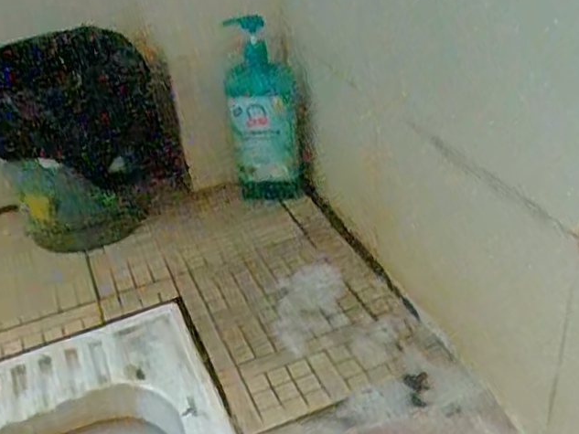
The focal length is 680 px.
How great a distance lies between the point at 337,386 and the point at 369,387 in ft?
0.111

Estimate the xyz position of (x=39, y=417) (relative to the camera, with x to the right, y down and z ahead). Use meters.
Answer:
(-0.278, 0.223, 0.750)

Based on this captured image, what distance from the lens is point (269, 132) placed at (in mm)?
1006

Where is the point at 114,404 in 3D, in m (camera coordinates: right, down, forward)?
(-0.199, 0.214, 0.770)

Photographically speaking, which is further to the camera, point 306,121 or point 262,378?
point 306,121

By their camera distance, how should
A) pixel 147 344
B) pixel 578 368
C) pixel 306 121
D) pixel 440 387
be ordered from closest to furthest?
pixel 578 368
pixel 440 387
pixel 147 344
pixel 306 121

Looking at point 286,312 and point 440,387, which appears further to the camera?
point 286,312

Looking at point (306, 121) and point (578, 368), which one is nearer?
point (578, 368)

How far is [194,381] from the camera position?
0.753 m

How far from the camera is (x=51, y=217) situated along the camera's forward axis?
41.79 inches

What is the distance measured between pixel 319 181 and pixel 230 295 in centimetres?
25.8

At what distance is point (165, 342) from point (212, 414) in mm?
149

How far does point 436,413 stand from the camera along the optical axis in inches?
26.82

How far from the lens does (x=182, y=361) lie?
31.14 inches

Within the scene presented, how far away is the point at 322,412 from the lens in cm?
70.2

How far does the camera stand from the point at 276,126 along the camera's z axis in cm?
100.2

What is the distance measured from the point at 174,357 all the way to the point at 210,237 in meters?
0.268

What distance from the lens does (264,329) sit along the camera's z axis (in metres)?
0.816

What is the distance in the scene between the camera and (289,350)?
77.2 cm

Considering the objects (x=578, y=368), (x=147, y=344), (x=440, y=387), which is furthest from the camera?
(x=147, y=344)

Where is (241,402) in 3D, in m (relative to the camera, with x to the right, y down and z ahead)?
(-0.052, 0.198, 0.723)

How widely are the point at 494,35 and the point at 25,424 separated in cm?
78.3

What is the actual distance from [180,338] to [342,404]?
231mm
